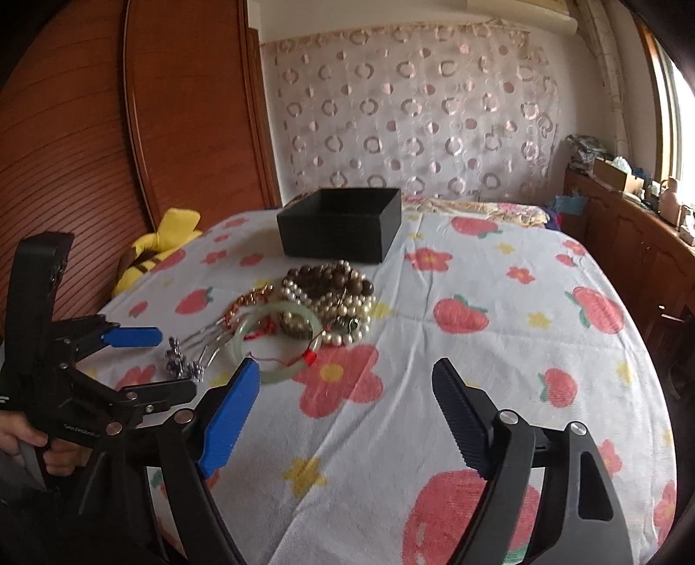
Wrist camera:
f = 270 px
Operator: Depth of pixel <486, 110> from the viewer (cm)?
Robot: Roughly 142.3 centimetres.
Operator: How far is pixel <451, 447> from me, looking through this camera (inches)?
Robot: Roughly 4.9 inches.
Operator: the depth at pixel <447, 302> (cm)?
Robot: Roughly 23.0 centimetres.
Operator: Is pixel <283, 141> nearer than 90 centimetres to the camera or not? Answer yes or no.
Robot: No.
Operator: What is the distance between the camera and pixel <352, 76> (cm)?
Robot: Roughly 157.7 centimetres.
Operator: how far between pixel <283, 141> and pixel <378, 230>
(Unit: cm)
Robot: Roughly 227.3 centimetres.
